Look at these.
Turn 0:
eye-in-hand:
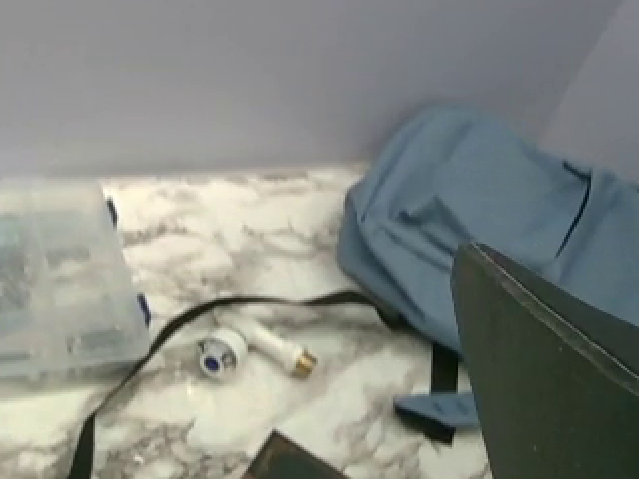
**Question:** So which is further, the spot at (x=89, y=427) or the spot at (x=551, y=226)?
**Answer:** The spot at (x=551, y=226), I'd say.

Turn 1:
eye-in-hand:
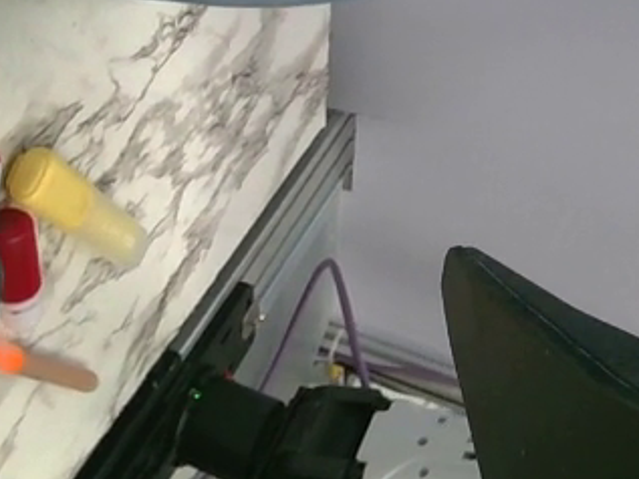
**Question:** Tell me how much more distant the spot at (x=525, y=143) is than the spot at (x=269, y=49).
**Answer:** That's about 157 mm.

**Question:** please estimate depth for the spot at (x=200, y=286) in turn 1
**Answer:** About 515 mm from the camera.

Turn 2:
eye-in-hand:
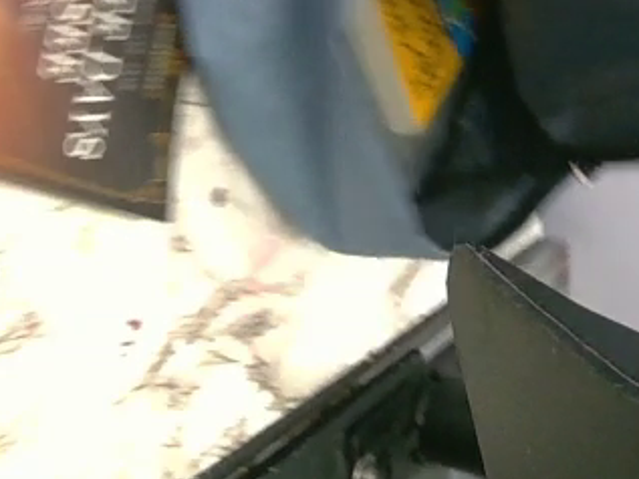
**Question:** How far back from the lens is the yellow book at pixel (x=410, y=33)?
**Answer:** The depth is 457 mm.

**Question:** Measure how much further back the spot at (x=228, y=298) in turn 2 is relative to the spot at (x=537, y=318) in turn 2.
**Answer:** It's 308 mm farther away.

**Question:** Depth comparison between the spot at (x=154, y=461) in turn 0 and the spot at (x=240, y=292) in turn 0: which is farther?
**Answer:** I'd go with the spot at (x=240, y=292) in turn 0.

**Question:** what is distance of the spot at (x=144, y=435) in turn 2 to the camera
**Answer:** Estimated at 379 mm.

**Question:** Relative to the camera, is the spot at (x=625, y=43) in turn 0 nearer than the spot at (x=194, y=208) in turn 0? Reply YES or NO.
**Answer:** NO

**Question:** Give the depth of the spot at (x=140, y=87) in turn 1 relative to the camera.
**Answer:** I'd estimate 367 mm.

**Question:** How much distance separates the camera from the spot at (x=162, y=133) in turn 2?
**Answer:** The spot at (x=162, y=133) in turn 2 sits about 347 mm away.

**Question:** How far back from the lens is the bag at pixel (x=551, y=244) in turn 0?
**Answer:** I'd estimate 785 mm.

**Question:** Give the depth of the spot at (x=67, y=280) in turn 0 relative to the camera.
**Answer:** It's roughly 661 mm from the lens.

